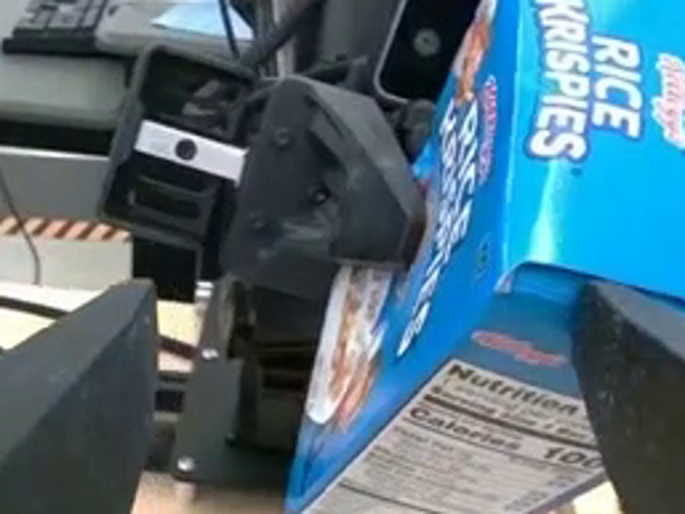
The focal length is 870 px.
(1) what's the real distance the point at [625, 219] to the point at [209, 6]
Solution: Measured point to point, the point at [625, 219] and the point at [209, 6] are 89 cm apart.
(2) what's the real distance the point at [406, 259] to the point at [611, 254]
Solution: Measured point to point, the point at [406, 259] and the point at [611, 254] are 6 cm apart.
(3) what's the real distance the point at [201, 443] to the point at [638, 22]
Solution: Measured point to point, the point at [201, 443] and the point at [638, 22] are 46 cm apart.
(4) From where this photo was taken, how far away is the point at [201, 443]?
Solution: From where the picture was taken, the point at [201, 443] is about 55 cm away.
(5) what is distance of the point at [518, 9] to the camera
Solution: The distance from the camera to the point at [518, 9] is 14 cm.
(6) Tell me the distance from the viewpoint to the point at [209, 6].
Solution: The depth at the point at [209, 6] is 94 cm.
